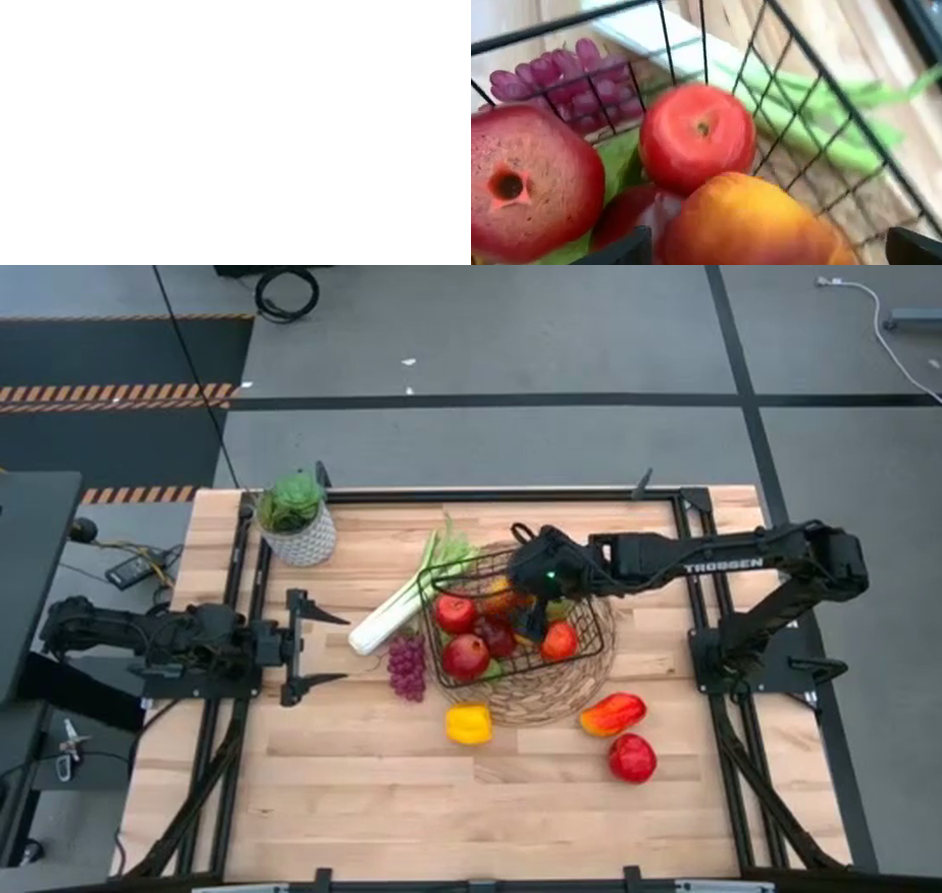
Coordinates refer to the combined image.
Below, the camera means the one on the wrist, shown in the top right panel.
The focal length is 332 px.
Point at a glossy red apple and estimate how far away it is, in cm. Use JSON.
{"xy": [697, 134], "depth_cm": 21.3}
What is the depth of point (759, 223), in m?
0.12
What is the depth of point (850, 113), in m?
0.17
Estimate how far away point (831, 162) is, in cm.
29.6
